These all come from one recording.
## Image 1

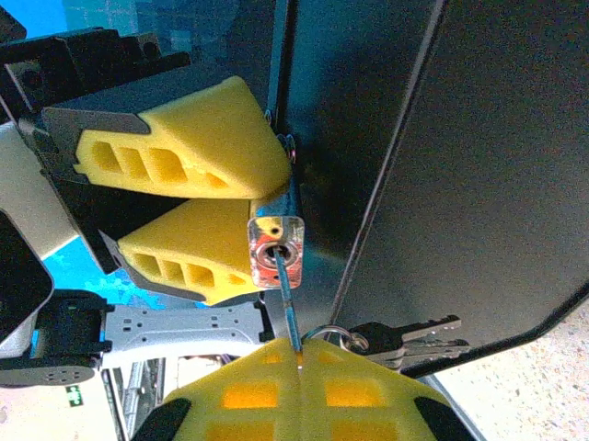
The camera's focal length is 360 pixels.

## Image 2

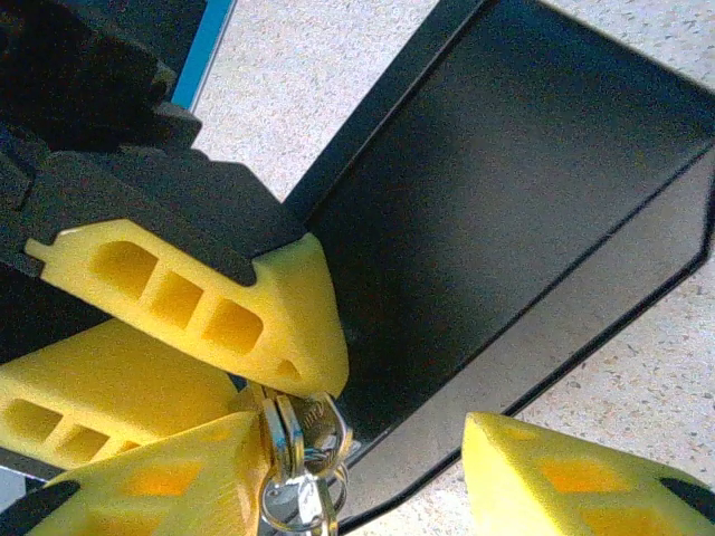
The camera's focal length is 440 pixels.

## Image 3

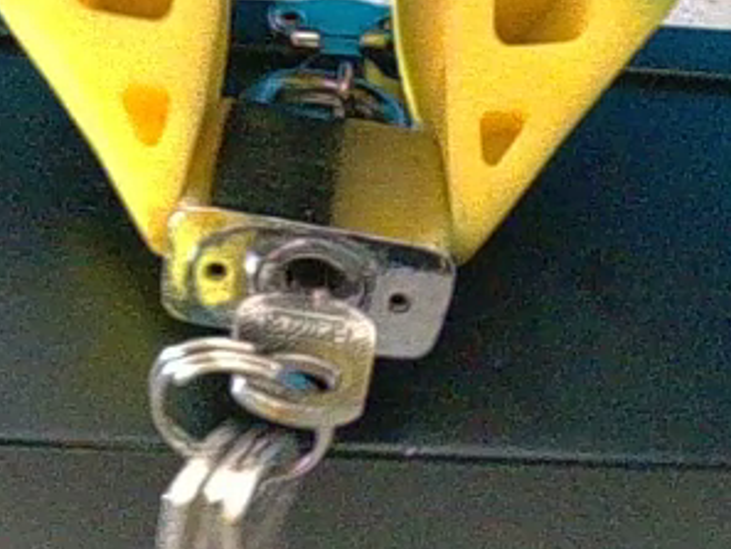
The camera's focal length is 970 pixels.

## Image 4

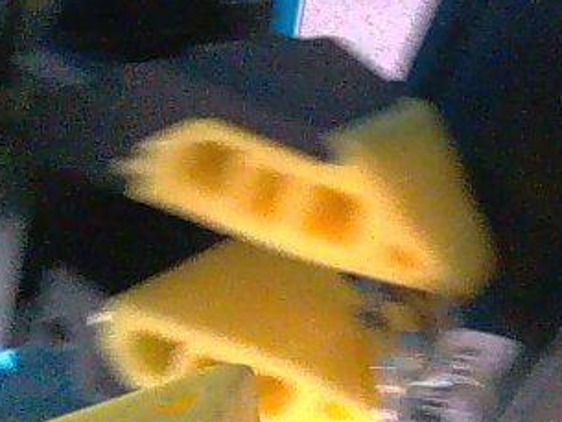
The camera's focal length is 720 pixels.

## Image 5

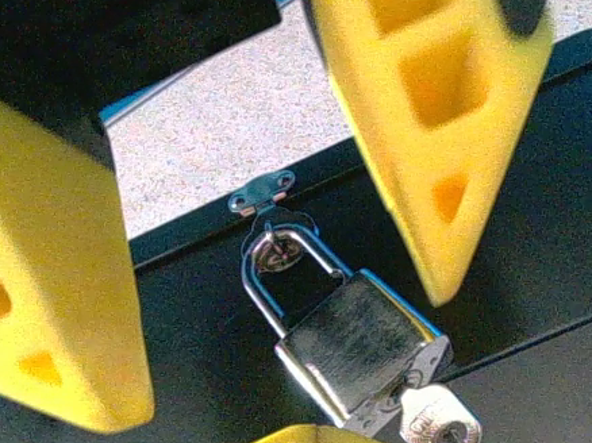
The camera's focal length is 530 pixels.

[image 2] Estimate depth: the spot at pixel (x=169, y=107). 12.3 cm
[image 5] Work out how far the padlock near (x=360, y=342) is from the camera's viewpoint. 11.1 cm
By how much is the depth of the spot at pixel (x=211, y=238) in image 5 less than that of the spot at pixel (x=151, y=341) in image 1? 26.9 cm
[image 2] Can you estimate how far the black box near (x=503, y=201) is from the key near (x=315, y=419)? 7.0 cm
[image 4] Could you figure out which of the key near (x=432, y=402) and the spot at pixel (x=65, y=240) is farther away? the spot at pixel (x=65, y=240)
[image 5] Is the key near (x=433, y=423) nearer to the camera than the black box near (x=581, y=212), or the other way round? the key
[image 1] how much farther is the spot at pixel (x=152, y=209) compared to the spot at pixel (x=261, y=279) 4.5 cm
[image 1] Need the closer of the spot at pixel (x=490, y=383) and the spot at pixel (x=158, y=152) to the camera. the spot at pixel (x=158, y=152)
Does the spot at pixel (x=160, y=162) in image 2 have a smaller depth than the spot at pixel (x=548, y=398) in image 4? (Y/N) Y
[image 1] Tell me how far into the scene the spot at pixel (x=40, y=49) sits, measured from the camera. 12.1 cm
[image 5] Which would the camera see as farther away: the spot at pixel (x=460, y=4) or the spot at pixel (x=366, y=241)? the spot at pixel (x=366, y=241)
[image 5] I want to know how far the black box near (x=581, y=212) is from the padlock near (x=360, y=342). 6.6 cm
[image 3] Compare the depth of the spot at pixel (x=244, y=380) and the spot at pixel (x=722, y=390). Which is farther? the spot at pixel (x=722, y=390)
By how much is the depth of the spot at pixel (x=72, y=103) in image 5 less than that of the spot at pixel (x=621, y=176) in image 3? 2.7 cm
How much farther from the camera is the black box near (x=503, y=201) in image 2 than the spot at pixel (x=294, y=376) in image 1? 4.0 cm
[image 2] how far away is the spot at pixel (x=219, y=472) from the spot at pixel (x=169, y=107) 10.1 cm
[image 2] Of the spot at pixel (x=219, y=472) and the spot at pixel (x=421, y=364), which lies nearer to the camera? the spot at pixel (x=219, y=472)
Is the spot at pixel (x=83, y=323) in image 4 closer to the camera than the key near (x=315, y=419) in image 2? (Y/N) N
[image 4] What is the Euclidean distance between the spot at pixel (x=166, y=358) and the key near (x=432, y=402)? 5.7 cm
